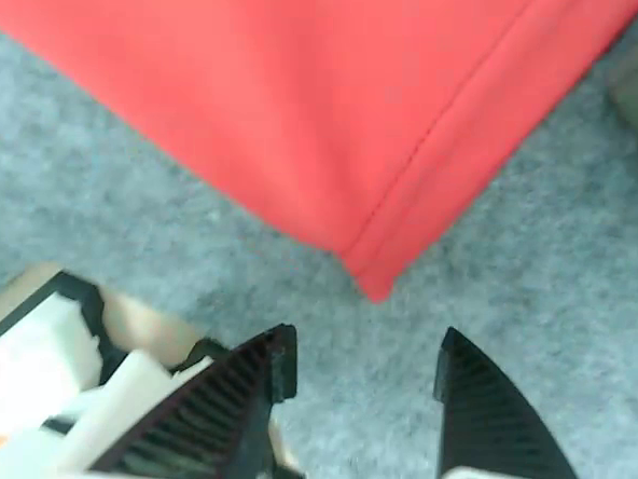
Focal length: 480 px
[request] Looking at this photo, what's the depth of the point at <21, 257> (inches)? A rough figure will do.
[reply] 7 in
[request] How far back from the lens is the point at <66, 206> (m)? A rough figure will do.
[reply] 0.15 m
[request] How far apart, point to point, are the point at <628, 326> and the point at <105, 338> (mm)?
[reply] 167 mm
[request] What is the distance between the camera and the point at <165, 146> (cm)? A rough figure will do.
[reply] 13 cm
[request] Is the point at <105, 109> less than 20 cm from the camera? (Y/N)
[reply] Y
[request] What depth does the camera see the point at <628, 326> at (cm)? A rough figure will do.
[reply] 13 cm
